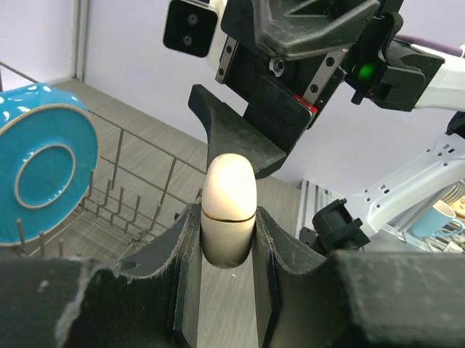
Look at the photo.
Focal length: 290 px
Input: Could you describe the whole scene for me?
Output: Dark gripper fingers at the bottom close around a small, rounded white and tan object, while another black gripper reaches in from above on a white robot arm. On the left, a blue plate stands in a wire rack. The background is plain and light grey, with a blue and cream item partly visible at the right edge.
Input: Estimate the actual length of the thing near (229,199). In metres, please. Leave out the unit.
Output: 0.049
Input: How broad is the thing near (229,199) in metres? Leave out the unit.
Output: 0.022
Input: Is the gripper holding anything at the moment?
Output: Yes, the dark fingers at the bottom are around a small, rounded white and tan object.
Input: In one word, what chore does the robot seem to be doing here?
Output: Dishwashing
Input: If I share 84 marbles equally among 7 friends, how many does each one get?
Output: Each friend gets 12 marbles.
